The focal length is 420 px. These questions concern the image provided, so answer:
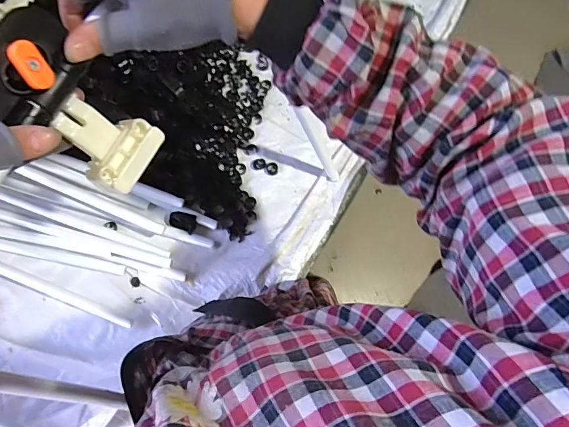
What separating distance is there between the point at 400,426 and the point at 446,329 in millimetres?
61

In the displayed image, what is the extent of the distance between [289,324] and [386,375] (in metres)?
0.135

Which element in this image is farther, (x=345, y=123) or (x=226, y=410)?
(x=345, y=123)

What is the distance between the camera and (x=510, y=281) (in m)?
0.244

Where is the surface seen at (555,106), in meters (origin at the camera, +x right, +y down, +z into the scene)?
(0.166, -0.066, 0.284)

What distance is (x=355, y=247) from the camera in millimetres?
1392

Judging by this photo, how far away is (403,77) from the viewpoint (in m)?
0.287

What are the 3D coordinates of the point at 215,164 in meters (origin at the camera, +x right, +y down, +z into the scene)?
(-0.114, -0.079, 0.678)

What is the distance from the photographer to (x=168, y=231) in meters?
0.633

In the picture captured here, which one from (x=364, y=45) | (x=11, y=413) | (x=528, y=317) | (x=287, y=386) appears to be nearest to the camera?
(x=287, y=386)

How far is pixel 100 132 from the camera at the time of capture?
1.042 feet

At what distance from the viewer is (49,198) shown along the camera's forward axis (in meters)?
0.606

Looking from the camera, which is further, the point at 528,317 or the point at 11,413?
the point at 11,413

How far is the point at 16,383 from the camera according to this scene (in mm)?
310

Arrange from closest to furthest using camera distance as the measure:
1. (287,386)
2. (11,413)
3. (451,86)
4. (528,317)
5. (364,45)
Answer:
(287,386) → (528,317) → (364,45) → (451,86) → (11,413)

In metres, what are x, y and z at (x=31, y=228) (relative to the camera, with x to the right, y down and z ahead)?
(-0.377, 0.022, 0.588)

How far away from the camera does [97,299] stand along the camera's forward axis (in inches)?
23.47

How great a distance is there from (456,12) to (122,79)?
23.06 inches

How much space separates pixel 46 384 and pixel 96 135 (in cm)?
21.2

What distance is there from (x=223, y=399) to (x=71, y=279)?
0.461m

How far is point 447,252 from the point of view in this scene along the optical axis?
30.7 centimetres

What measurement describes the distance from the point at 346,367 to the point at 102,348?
49.3cm

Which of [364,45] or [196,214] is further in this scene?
[196,214]
